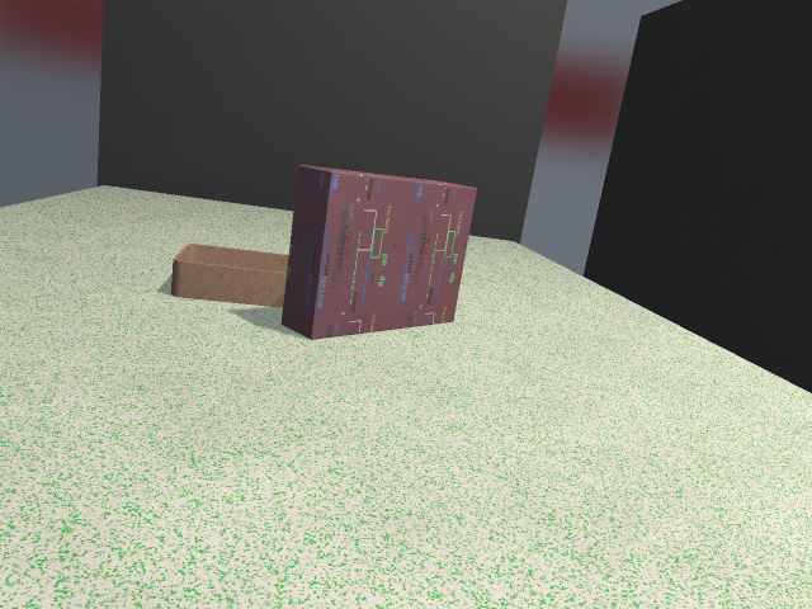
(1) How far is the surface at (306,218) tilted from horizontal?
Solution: 90°
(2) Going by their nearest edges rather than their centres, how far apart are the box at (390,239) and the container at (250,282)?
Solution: 2.2 centimetres
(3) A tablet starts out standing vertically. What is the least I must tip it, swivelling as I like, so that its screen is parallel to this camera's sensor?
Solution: 13°
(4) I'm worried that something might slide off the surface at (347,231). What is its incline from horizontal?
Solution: 90°
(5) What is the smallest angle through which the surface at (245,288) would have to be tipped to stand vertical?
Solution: 0°
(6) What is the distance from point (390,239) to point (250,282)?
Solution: 11.9 centimetres
